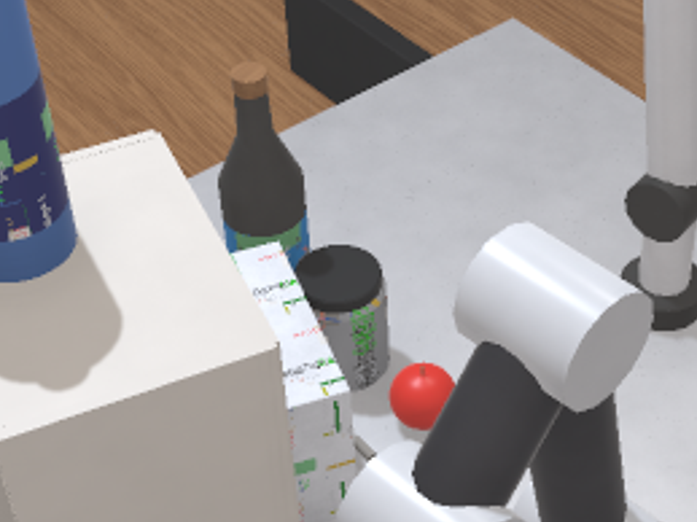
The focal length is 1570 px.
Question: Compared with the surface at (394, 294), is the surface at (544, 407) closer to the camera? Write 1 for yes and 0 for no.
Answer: 1

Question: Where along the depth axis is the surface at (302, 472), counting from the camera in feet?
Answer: 4.3 ft.

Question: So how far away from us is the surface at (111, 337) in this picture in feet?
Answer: 3.7 ft.

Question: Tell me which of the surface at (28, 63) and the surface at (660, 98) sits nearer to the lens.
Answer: The surface at (28, 63).

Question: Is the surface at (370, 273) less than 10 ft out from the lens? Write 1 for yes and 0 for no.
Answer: 1

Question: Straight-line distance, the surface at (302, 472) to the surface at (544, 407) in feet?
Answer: 1.3 ft.

